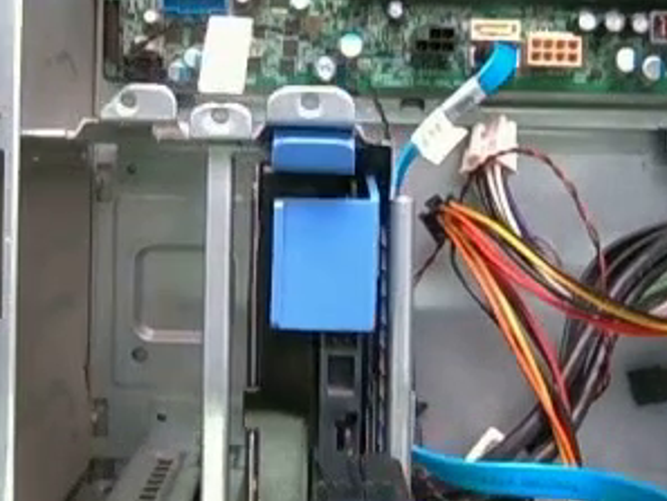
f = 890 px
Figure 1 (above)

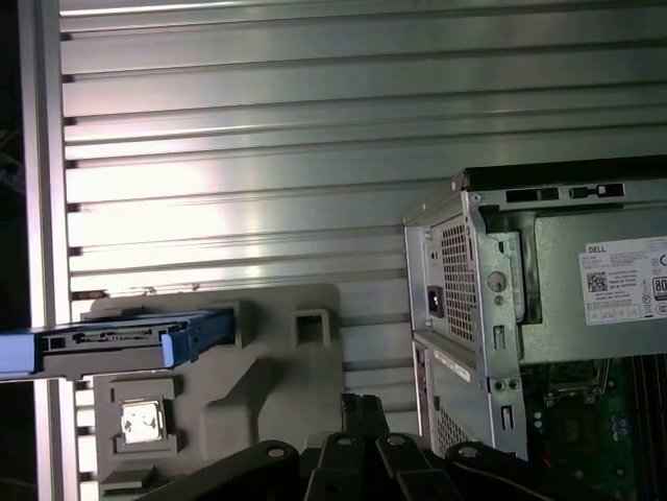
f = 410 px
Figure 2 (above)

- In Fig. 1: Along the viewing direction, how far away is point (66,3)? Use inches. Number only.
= 11.0
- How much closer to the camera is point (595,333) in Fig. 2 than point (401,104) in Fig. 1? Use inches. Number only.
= 4.4
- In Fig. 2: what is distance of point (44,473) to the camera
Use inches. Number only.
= 14.1
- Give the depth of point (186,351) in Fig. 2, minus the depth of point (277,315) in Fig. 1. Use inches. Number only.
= 1.4
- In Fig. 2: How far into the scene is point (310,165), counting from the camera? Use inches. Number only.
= 14.8
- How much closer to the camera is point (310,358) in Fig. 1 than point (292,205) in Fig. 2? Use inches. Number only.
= 7.5
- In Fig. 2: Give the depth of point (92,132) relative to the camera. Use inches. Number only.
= 14.7
